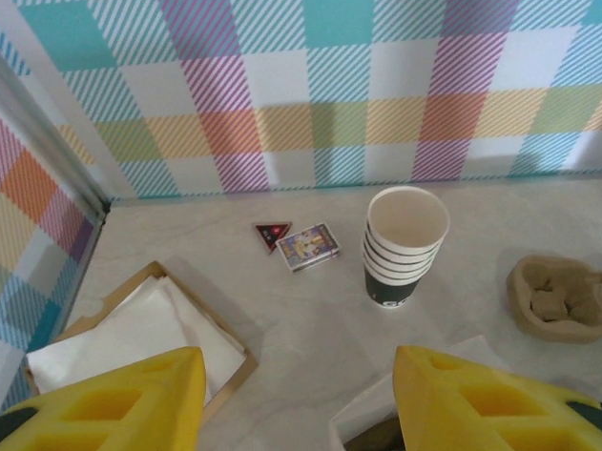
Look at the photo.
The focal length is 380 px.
Say the depth of the surface at column 171, row 314.
=> roughly 51.8 cm
For the surface at column 276, row 399 and the surface at column 114, row 103, whose distance to the camera is larger?
=> the surface at column 114, row 103
So how far away from us is the surface at column 596, row 289 in this picture?
=> roughly 46.2 cm
Does the camera see the surface at column 342, row 194 from a shorter distance than the surface at column 322, row 313? Reply YES or NO.
=> NO
